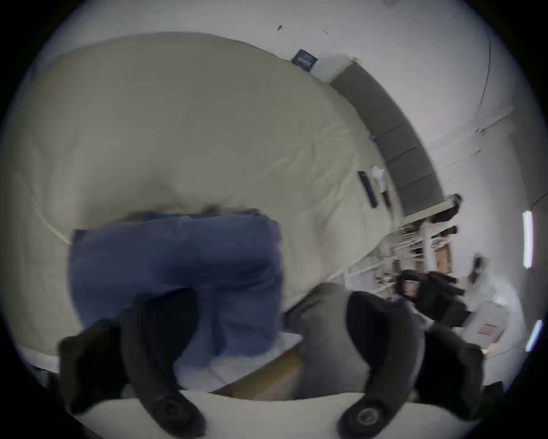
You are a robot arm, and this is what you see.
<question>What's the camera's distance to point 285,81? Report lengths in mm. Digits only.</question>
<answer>483</answer>
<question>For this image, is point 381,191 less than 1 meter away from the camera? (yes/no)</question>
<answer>yes</answer>
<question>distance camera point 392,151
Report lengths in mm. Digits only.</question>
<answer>707</answer>
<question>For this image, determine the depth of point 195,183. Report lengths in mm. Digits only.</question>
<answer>196</answer>
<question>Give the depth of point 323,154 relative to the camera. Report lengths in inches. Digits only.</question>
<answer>16.3</answer>
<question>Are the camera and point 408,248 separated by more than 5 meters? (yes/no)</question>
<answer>no</answer>
